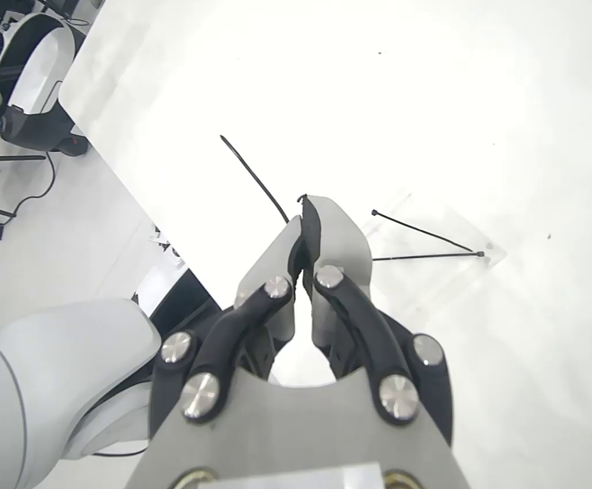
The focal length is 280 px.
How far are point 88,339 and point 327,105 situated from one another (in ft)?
1.710

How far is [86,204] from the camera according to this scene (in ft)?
5.736

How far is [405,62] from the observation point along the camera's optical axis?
0.254m

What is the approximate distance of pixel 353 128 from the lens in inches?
10.99

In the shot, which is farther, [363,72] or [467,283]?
[363,72]

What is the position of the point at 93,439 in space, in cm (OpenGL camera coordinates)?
(-31.2, -30.0, -44.4)

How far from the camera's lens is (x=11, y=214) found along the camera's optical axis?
7.369 feet

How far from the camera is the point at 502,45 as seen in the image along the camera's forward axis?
218 mm

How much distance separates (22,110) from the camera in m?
1.436

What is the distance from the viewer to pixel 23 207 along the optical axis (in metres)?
2.155

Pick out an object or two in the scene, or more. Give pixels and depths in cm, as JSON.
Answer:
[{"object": "desk", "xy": [453, 73], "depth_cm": 23.6}]

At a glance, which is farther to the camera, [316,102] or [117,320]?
[117,320]

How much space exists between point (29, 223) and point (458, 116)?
2.934 m

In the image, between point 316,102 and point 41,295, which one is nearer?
point 316,102

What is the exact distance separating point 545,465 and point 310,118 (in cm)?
38.6

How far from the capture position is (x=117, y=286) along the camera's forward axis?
1600 mm

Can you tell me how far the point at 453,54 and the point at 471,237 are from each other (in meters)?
0.185

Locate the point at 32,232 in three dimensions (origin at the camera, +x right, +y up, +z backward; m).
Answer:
(-2.044, 0.112, -2.084)
